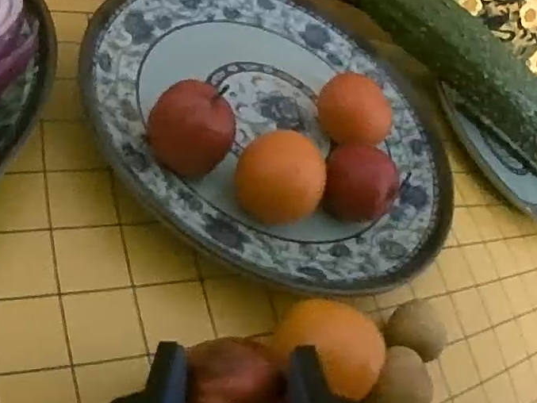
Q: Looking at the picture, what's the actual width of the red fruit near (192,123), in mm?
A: 30 mm
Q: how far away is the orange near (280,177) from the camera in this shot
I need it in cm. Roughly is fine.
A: 16 cm
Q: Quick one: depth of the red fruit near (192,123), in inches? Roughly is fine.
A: 6 in
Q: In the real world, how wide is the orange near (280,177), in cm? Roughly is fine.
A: 3 cm
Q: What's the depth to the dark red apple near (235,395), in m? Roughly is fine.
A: 0.12 m
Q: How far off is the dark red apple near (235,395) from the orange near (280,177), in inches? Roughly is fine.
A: 3 in
